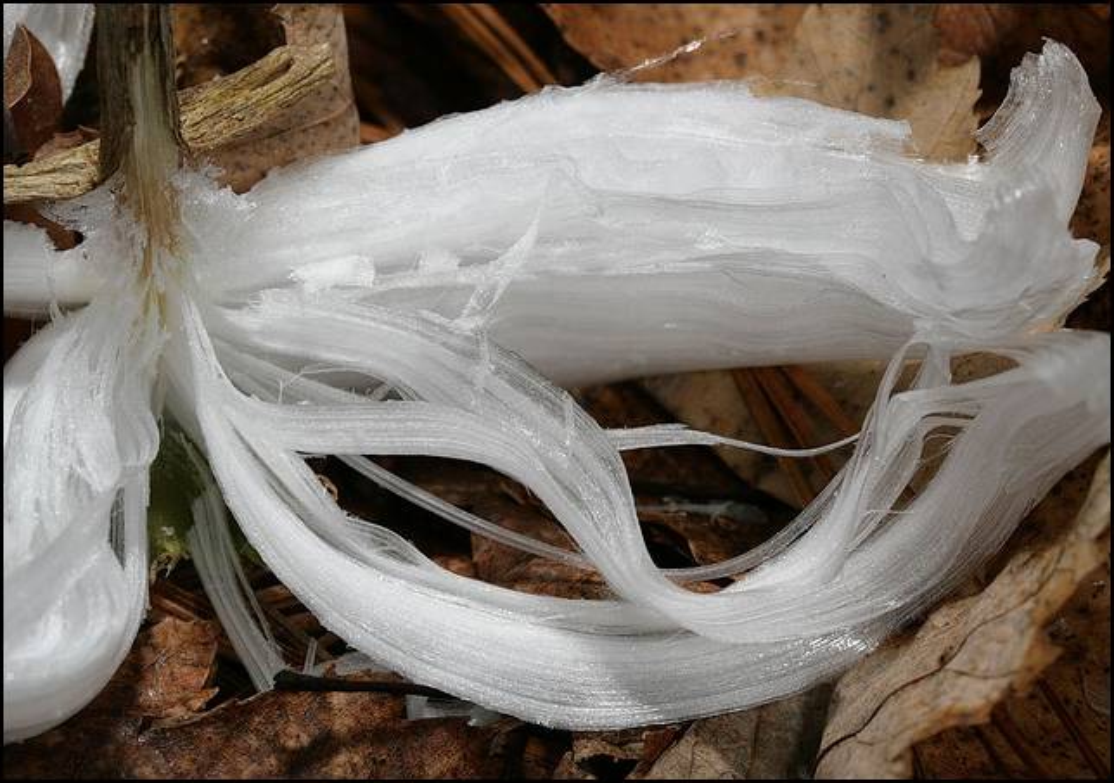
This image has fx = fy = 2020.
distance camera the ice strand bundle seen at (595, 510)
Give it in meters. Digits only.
0.179
